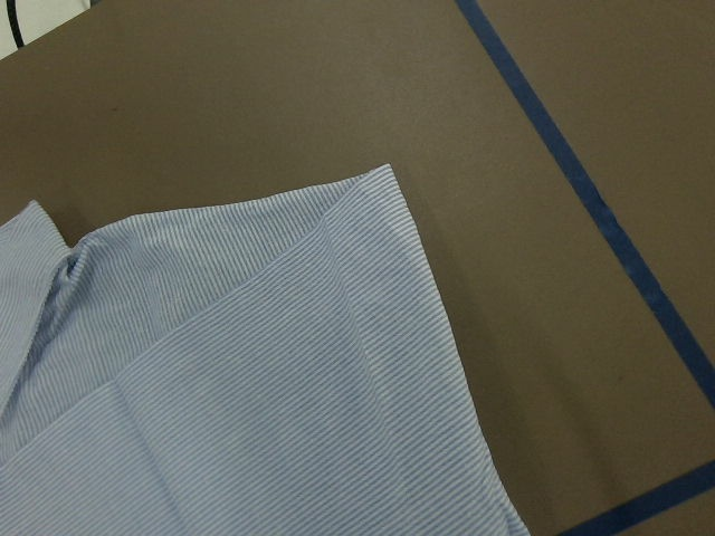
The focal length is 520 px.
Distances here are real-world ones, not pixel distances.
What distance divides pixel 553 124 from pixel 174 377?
0.241 meters

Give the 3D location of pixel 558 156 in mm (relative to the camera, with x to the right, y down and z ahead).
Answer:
(103, -57, 268)

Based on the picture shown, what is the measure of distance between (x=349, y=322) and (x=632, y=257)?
0.469 feet

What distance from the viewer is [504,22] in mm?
288

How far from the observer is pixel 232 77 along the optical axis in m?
0.311

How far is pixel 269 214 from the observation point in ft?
0.947

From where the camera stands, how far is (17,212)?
0.318 metres

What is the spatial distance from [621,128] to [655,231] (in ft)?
0.184

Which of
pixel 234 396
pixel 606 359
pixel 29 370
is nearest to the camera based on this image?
pixel 606 359

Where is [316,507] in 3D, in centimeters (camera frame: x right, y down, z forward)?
(-2.0, 11.7, 24.9)

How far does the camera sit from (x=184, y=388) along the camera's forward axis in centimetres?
27.4

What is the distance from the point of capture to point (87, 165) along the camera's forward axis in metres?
0.316

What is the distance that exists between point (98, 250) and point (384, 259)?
0.169 m

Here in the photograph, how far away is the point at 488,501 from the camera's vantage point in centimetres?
22.6

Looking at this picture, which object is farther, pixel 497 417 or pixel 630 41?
pixel 630 41

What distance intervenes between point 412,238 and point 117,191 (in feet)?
0.591

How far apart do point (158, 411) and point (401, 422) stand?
0.130 metres

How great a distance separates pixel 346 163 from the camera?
28.8 cm

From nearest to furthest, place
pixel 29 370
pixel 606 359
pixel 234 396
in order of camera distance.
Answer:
pixel 606 359 → pixel 234 396 → pixel 29 370

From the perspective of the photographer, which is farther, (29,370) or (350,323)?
(29,370)

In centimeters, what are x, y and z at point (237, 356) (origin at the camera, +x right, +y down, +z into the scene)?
(-6.4, 4.8, 27.3)

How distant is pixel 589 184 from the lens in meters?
0.262

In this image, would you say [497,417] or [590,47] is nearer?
[497,417]
